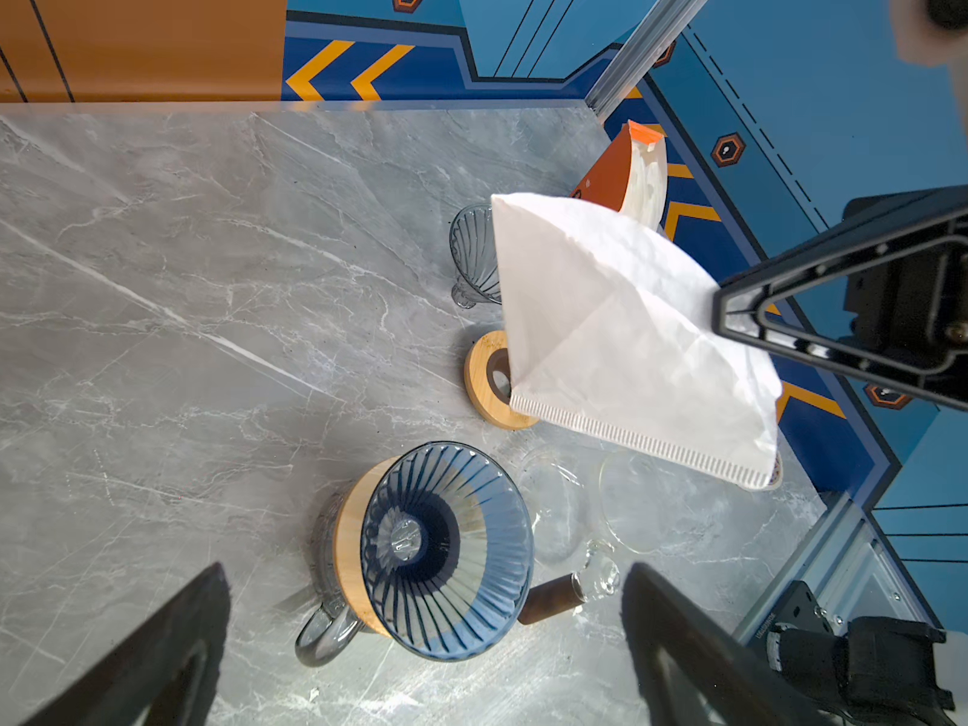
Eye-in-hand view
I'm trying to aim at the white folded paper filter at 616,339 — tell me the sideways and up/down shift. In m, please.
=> right: 0.076 metres and up: 0.021 metres
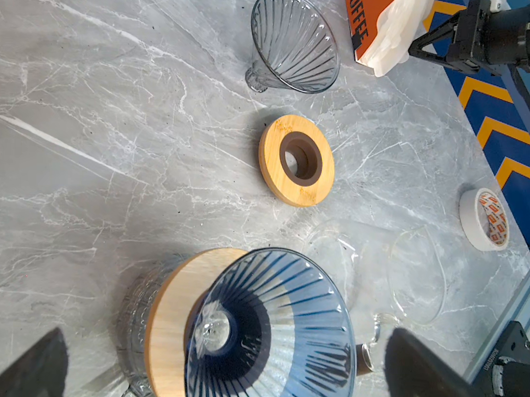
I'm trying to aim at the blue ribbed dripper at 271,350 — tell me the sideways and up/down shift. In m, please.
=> right: 0.029 metres and down: 0.105 metres
